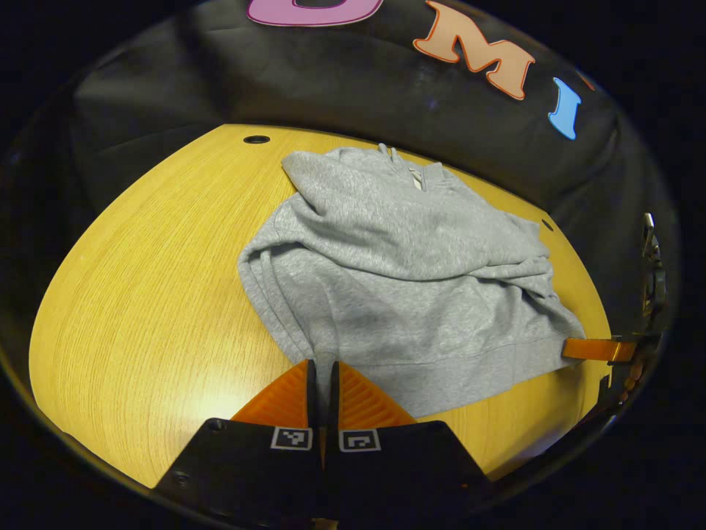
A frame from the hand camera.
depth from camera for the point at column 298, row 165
It's 0.266 meters away.
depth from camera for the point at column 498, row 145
It's 0.450 meters away.
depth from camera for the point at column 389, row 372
It's 0.150 meters away.
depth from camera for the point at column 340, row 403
It's 0.094 meters away.
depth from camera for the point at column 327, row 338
It's 0.153 meters away.
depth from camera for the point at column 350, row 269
It's 0.206 meters away.
